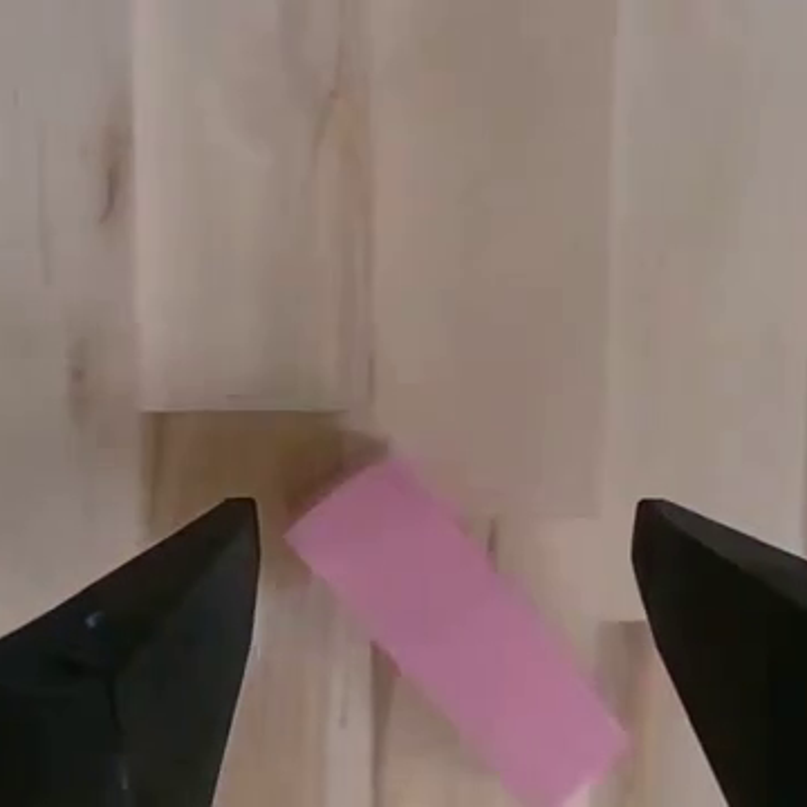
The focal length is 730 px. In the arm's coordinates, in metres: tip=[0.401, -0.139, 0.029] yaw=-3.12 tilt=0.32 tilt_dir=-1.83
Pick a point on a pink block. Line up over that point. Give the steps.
Pink block: at (449, 633)
Spot straight below the gripper: (438, 493)
Offset right in the picture: about 0.002 m
Offset up in the picture: about -0.026 m
Picture right, in the arm's axes = (cos(yaw), sin(yaw)) = (cos(-3.12), sin(-3.12)) = (-1.000, -0.022)
Picture up, in the arm's axes = (-sin(yaw), cos(yaw)) = (0.022, -1.000)
Move = offset right * picture right + offset up * picture up = 0.002 * (-1.000, -0.022) + (-0.026) * (0.022, -1.000) = (-0.003, 0.026) m
Goal = tip + move = (0.401, -0.139) + (-0.003, 0.026) = (0.398, -0.113) m
Length of the move = sqrt((-0.003)^2 + 0.026^2) = 0.026 m
Lined up to begin with (within 0.02 m)? 0.026 >= 0.02, so no
